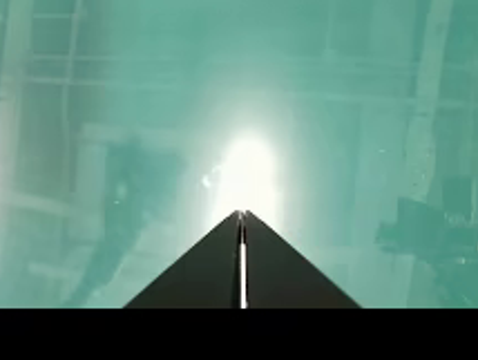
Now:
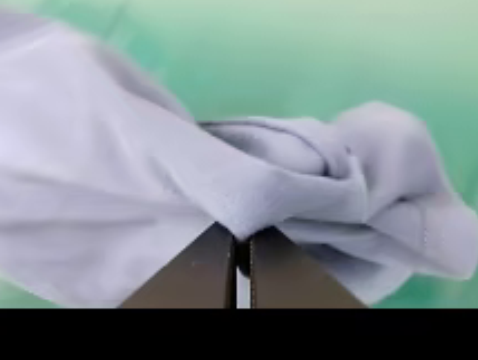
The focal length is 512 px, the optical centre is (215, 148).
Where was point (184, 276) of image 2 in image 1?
on the gripper
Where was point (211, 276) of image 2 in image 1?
on the gripper
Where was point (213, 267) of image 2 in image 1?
on the gripper
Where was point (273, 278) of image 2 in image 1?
on the gripper
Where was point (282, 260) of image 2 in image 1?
on the gripper
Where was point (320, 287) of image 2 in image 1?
on the gripper
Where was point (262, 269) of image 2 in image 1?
on the gripper
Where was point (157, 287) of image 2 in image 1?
on the gripper
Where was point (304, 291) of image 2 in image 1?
on the gripper
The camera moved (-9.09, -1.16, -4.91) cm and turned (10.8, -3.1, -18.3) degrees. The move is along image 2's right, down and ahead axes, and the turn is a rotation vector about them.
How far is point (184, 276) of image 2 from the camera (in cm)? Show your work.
Match in image 1: it moves with the camera, so can't triangulate
Depth ≈ 11.8 cm
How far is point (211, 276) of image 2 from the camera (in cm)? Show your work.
Match in image 1: it moves with the camera, so can't triangulate
Depth ≈ 11.9 cm
